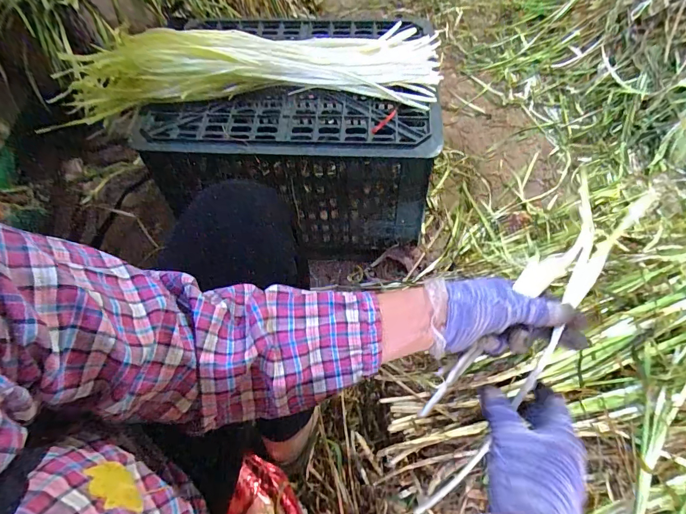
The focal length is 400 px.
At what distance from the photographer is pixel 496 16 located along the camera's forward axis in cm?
130.4

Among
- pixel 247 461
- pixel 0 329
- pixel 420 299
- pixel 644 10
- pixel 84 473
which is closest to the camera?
pixel 0 329

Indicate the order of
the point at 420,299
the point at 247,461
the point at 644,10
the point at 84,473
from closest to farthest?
the point at 84,473 < the point at 420,299 < the point at 247,461 < the point at 644,10

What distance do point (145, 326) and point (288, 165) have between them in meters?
0.41

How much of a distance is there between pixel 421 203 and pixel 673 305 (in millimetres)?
383

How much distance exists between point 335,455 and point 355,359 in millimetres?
340

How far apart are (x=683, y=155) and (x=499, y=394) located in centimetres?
91.8

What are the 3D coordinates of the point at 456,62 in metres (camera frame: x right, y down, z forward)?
(0.344, -0.589, 1.203)

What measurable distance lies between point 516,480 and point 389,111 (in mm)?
531

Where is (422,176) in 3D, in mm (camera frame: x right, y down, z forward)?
(128, -129, 639)

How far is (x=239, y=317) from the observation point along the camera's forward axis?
35.0 cm

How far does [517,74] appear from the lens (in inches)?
44.64

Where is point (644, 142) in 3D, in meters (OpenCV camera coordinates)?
(0.731, -0.276, 0.963)

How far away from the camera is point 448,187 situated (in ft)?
3.08

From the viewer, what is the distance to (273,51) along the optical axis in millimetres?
651

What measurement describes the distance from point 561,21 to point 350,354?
125.3cm

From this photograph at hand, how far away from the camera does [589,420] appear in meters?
0.51

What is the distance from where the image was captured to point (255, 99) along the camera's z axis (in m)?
0.65

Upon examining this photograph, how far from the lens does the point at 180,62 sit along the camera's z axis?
624 millimetres

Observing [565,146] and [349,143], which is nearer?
[349,143]

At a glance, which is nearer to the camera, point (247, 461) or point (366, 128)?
point (247, 461)

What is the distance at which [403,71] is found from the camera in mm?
646
